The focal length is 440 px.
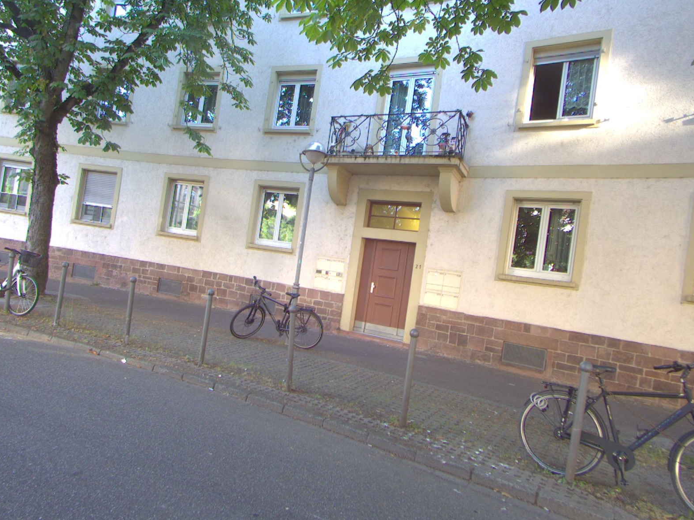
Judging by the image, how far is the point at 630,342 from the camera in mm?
7902

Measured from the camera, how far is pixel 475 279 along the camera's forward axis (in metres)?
9.34

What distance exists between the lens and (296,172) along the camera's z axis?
1132cm

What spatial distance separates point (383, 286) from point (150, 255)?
6.92 meters

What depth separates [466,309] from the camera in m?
9.36

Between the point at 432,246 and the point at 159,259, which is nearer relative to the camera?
the point at 432,246

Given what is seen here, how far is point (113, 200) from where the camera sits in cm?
1284

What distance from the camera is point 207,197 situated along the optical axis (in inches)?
476

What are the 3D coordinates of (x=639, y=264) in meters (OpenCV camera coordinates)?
(5.15, 0.09, 8.01)

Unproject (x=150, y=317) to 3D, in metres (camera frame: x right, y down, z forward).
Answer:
(-4.18, 1.18, 9.05)

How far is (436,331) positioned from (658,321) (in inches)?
151

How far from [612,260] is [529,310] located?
64.3 inches

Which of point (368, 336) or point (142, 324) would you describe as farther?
point (368, 336)

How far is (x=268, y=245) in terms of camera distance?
11668 millimetres

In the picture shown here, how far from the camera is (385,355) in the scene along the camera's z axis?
338 inches

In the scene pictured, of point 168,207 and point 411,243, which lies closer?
point 411,243

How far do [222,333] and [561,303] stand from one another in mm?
6564

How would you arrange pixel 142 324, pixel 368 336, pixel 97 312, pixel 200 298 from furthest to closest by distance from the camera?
pixel 200 298 → pixel 368 336 → pixel 97 312 → pixel 142 324

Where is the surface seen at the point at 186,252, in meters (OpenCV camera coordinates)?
(-4.55, -0.21, 12.16)

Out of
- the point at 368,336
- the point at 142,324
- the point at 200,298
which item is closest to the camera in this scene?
the point at 142,324

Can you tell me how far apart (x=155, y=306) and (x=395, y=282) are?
6.09 metres

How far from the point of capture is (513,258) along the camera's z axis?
30.3ft

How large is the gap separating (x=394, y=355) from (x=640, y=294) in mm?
4457
